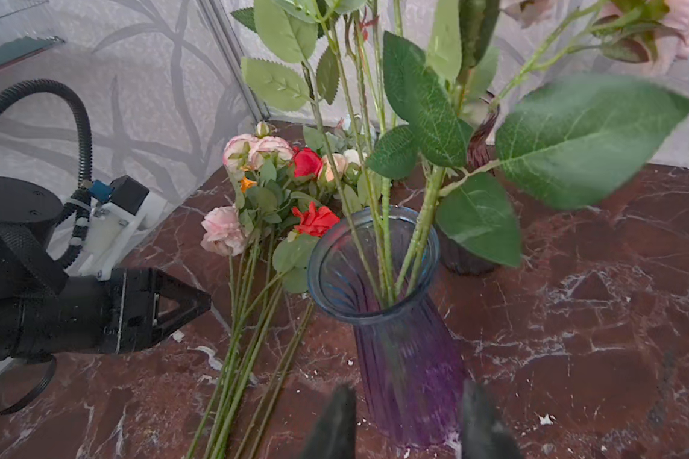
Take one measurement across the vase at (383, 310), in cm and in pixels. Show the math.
Physical size ≈ 22.1 cm
Edges: (361, 210), (413, 446)
Apparent size = √((413 − 361)² + (446 − 210)²) = 242 px
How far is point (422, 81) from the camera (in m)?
0.246
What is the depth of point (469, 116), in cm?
26.2
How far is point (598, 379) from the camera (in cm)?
41.6
